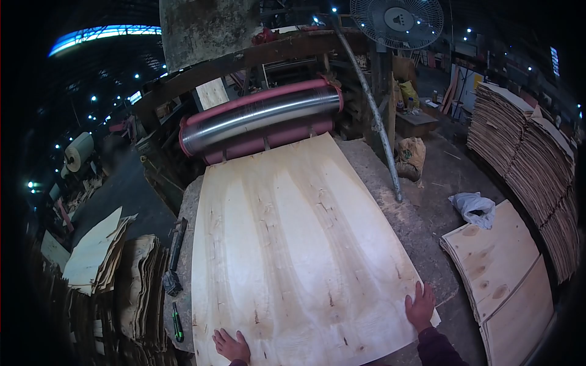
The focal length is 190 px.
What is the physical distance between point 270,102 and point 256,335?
1.234 meters

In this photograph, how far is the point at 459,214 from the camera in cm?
161.5

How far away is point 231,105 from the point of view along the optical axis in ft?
3.720

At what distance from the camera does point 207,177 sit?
1.094 meters

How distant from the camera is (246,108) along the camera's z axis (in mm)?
1099

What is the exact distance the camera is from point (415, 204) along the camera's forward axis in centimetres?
121.3

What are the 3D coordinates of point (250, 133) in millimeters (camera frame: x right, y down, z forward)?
(-377, -360, 1218)

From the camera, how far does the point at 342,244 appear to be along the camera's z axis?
26.80 inches

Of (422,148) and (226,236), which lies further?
(422,148)

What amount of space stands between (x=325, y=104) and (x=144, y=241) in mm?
1704

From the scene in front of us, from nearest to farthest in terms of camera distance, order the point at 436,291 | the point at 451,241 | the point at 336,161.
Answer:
the point at 436,291 → the point at 336,161 → the point at 451,241

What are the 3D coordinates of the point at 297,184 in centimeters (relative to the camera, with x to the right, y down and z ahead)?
(-3.7, -1.0, 96.0)

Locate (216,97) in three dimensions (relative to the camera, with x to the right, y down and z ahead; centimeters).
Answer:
(-225.8, -226.4, 405.0)

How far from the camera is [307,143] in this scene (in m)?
1.206

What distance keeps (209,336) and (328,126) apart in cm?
156.0

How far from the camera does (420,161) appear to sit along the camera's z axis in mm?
1747

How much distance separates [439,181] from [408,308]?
2177 millimetres

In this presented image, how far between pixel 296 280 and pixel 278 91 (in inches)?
44.97

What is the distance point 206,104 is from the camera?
3866 millimetres

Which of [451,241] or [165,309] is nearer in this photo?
[165,309]

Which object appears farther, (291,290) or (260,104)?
(260,104)

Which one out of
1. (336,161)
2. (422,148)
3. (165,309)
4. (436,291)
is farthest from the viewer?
(422,148)

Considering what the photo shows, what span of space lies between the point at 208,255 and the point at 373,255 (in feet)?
2.269
